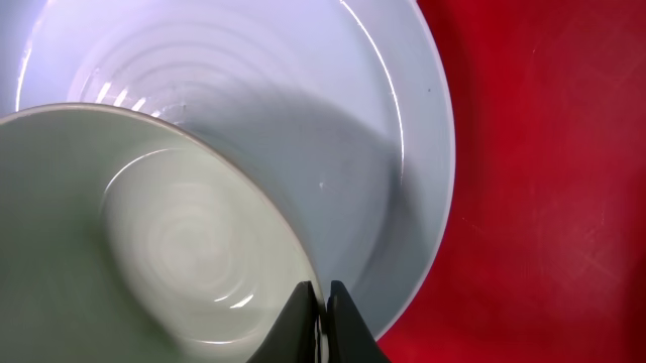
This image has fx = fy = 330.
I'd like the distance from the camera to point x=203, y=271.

5.2in

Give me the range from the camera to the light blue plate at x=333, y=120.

4.5in

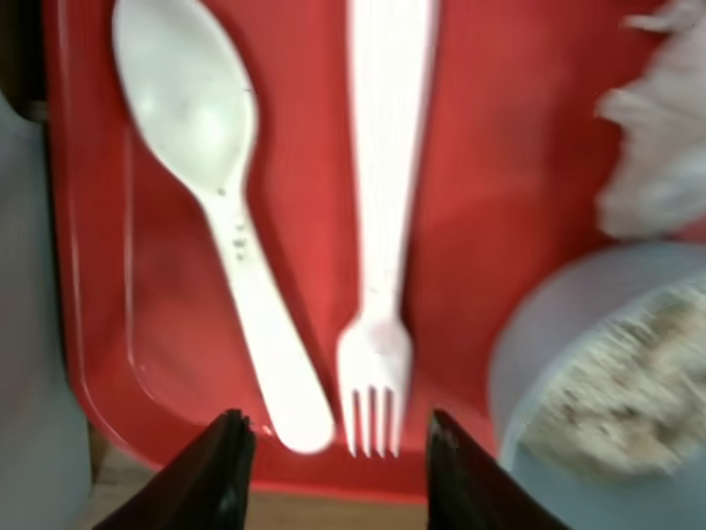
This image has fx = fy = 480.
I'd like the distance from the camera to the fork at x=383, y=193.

5.9in

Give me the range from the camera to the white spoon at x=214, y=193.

5.7in

